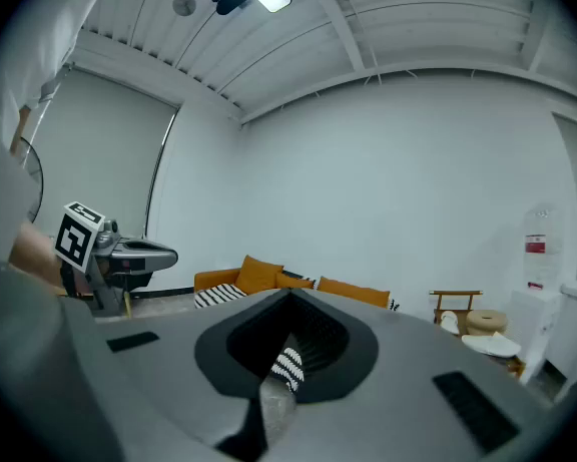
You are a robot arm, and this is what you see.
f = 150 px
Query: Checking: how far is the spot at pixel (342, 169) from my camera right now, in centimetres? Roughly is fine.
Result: Somewhere near 132 centimetres.
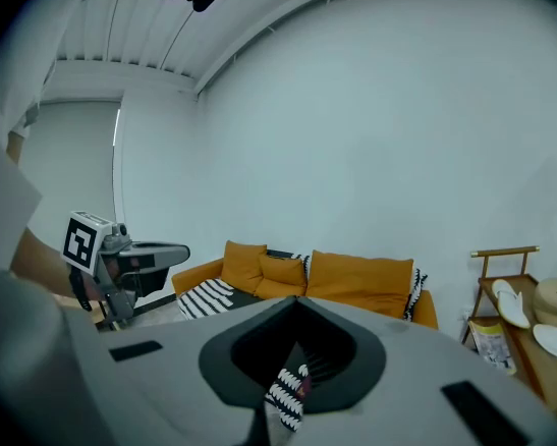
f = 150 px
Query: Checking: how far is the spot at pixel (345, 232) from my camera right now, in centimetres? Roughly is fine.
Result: Somewhere near 87 centimetres.
